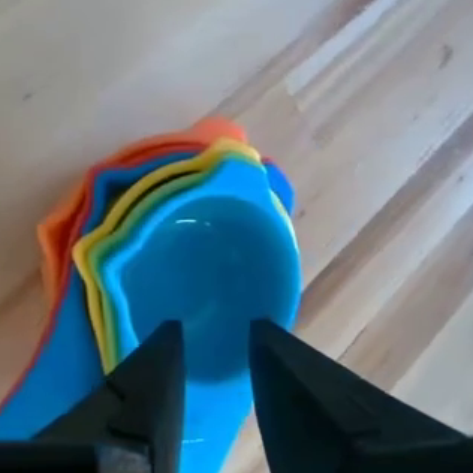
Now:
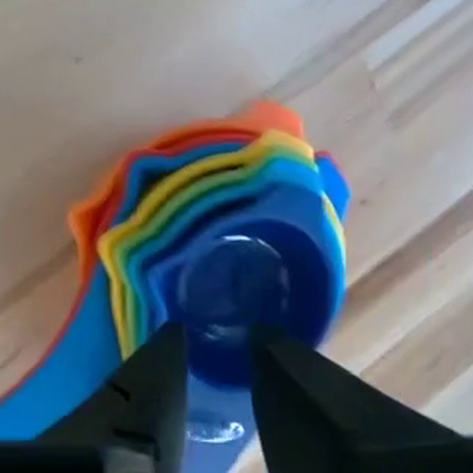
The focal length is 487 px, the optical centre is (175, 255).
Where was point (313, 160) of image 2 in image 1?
[260, 162]
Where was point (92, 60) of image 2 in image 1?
[40, 96]
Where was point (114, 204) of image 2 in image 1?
[83, 215]
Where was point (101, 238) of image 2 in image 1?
[74, 247]
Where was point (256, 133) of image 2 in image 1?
[206, 144]
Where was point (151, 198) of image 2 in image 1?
[120, 204]
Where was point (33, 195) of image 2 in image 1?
out of view
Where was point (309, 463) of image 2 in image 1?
on the gripper
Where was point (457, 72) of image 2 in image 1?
[364, 95]
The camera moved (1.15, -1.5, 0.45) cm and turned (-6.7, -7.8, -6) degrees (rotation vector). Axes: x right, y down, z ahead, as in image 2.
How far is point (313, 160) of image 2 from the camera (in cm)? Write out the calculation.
In image 1: (260, 162)
Lens distortion: small
Corrected for the turn = (260, 162) rotated by (6.7, 7.8, 6) degrees = (347, 111)
Shift in y = 111 - 160 = -49 px
Pixels from centre = 111 - 255 = -144 px
Depth = (focal length * move down - pixels from centre * move ahead) / shift = (487 * (-1.5) - (-144) * 0.45) / (-49) = (-730.5 - (-64.8)) / (-49) = -665.7 / (-49) = 13.6 cm
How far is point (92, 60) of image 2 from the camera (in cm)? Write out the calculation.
In image 1: (40, 96)
Lens distortion: small
Corrected for the turn = (40, 96) rotated by (6.7, 7.8, 6) degrees = (125, 25)
Shift in y = 25 - 60 = -35 px
Pixels from centre = 25 - 255 = -230 px
Depth = (focal length * move down - pixels from centre * move ahead) / shift = (487 * (-1.5) - (-230) * 0.45) / (-35) = (-730.5 - (-103.5)) / (-35) = -627 / (-35) = 17.9 cm
